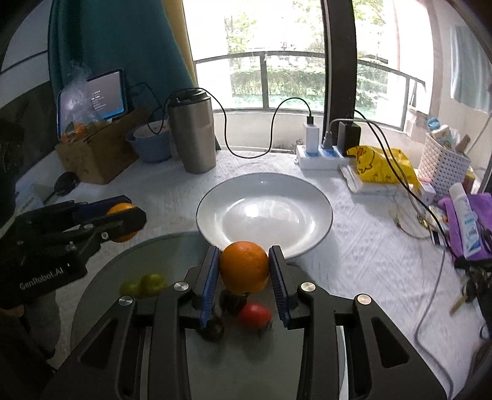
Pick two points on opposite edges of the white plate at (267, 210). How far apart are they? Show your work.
Actual span: about 17.7 cm
Opposite edges: (198, 205), (332, 222)
Span in pixels = sqrt((332 - 198)^2 + (222 - 205)^2) = 135 px
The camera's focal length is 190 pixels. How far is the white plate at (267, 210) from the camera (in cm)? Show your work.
Distance from the camera = focal length * actual span / span in pixels = 190 * 17.7 / 135 = 24.9 cm
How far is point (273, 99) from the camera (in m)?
1.75
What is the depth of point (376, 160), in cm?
26.0
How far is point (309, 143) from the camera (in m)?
0.36
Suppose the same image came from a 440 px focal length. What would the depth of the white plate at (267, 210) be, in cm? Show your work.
Distance from the camera = focal length * actual span / span in pixels = 440 * 17.7 / 135 = 57.7 cm
